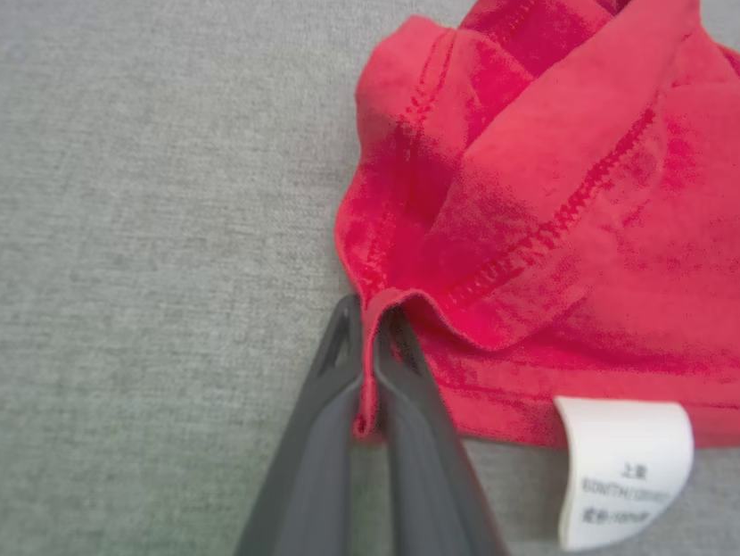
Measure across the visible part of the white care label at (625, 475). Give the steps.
Physical size ≈ 2.7 cm
Endpoints: (624, 401), (627, 538)
Size in pixels = √((627 − 624)² + (538 − 401)²) = 137 px
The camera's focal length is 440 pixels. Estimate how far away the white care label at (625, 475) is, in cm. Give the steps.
Depth = focal length × physical size ÷ size in pixels = 440 × 2.7 ÷ 137 = 8.7 cm
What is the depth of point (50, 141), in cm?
12.1
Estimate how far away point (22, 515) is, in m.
0.08
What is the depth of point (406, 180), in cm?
10.3
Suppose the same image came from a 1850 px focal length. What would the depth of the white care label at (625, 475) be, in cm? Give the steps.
Depth = focal length × physical size ÷ size in pixels = 1850 × 2.7 ÷ 137 = 36.5 cm
